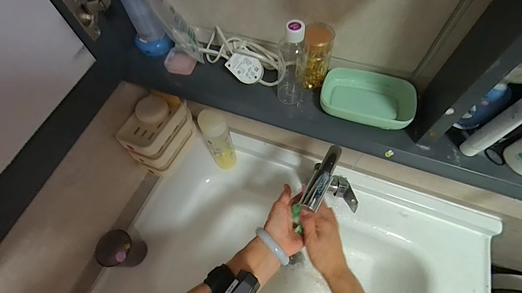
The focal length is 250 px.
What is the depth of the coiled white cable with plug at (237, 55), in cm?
40.1
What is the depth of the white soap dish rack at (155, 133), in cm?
55.6
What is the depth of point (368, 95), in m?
0.34
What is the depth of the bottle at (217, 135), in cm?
61.5
